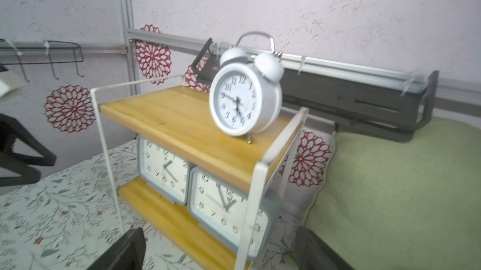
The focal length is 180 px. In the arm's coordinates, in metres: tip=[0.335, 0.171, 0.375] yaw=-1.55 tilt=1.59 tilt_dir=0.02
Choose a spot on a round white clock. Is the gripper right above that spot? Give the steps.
Round white clock: pixel (246, 89)
Spot straight below the gripper: below the picture
Gap right in the picture ≈ 0.028 m
Gap up in the picture ≈ 0.158 m
Picture right, in the arm's axes = (cos(yaw), sin(yaw)) = (cos(-1.55), sin(-1.55)) = (0.021, -1.000)
Picture up, in the arm's axes = (-sin(yaw), cos(yaw)) = (1.000, 0.021)
Move = gap right × picture right + gap up × picture up = 0.028 × (0.021, -1.000) + 0.158 × (1.000, 0.021) = (0.159, -0.025) m
Goal = tip + move = (0.335, 0.171) + (0.159, -0.025) = (0.494, 0.146) m
Length of the move = √(0.159² + (-0.025)²) = 0.161 m
Lined up (within 0.02 m)? 0.161 ≥ 0.02, so no
